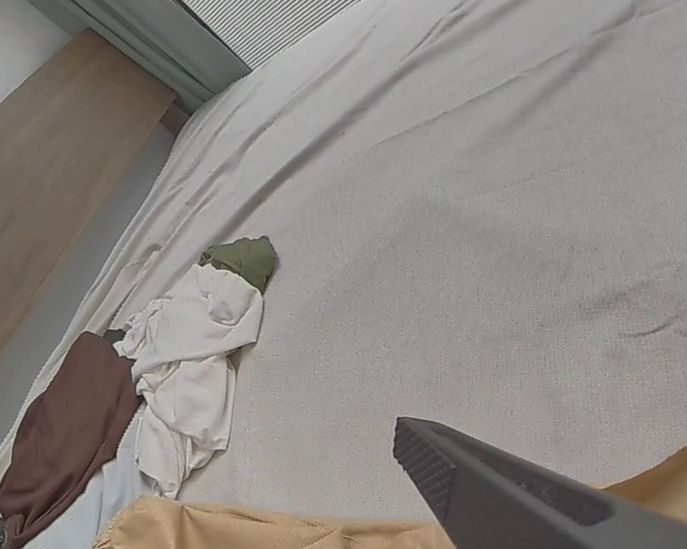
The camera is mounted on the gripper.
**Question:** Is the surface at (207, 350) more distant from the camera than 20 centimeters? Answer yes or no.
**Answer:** yes

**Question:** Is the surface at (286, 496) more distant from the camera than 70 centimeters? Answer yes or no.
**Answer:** no

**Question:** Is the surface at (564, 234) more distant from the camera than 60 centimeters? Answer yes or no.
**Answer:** no

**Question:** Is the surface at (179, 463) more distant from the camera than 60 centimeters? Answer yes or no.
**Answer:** no

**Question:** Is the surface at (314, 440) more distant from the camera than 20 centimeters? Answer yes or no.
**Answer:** yes

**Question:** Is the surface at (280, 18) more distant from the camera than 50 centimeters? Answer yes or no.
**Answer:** yes

